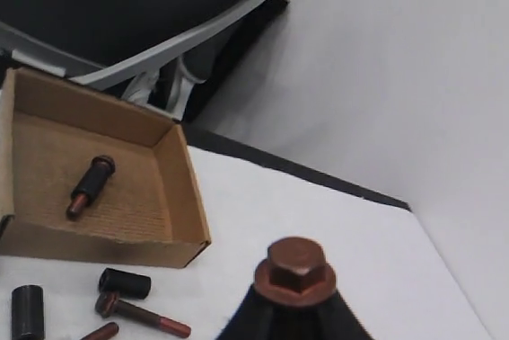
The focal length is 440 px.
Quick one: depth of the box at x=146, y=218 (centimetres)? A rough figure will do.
40
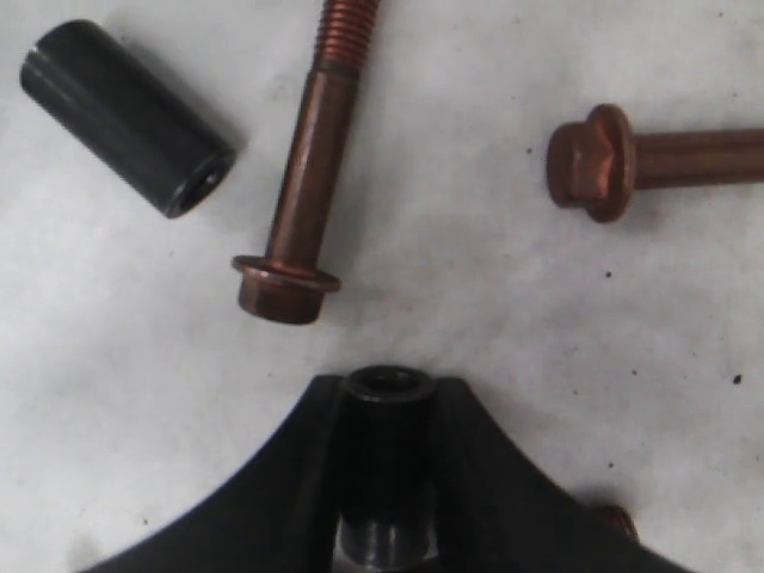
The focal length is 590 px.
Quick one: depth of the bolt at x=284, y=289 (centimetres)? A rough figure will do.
10
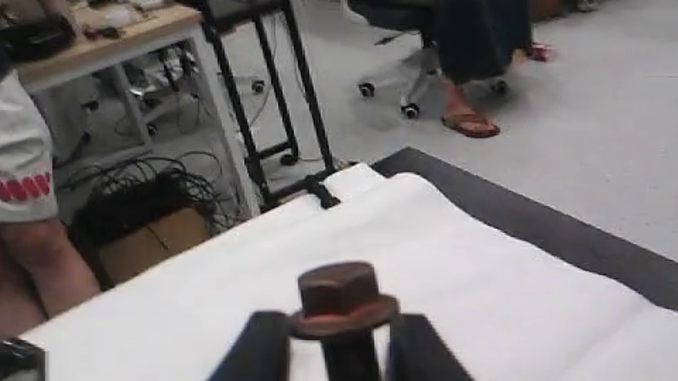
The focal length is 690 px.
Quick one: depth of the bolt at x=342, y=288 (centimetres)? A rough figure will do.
11
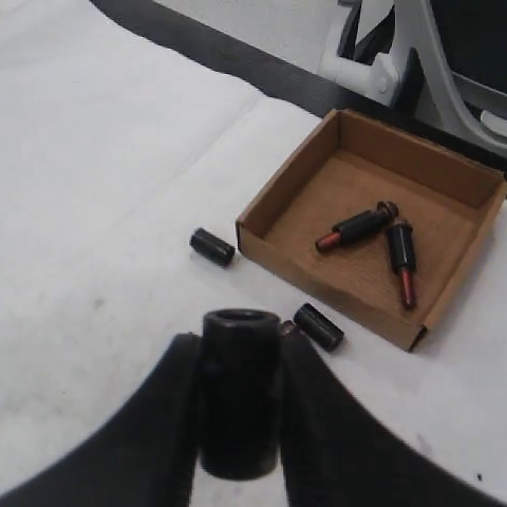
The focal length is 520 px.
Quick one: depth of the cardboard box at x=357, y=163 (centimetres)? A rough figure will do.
47
